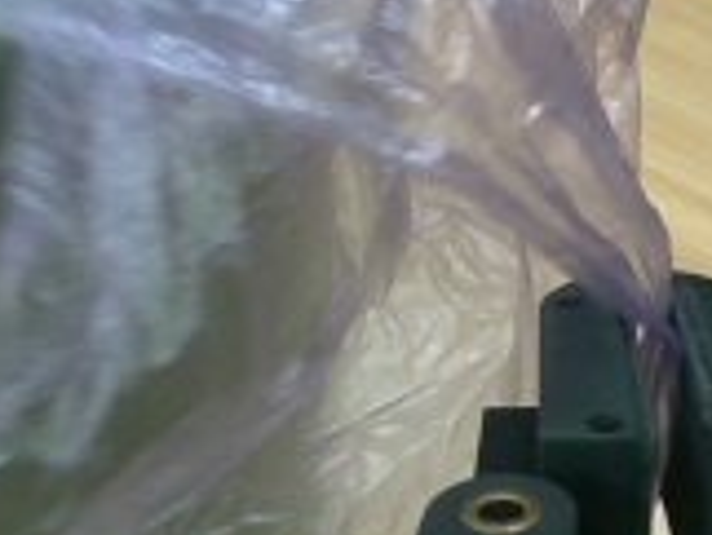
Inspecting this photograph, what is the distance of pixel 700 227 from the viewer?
0.34 metres

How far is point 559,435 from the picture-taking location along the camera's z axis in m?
0.07

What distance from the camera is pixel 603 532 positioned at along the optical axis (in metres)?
0.07

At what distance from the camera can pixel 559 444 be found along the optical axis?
0.07 meters

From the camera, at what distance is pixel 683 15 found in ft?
1.41

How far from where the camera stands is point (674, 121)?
37.7 centimetres
